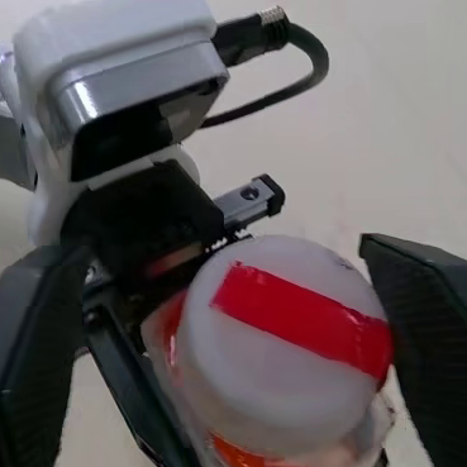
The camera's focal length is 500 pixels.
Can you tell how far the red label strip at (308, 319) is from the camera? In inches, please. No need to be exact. approx. 3 in
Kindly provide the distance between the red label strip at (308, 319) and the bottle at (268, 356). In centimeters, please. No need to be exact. approx. 1 cm
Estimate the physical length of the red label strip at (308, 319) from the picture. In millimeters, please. approx. 33 mm
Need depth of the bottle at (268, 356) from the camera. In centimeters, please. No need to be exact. approx. 9 cm
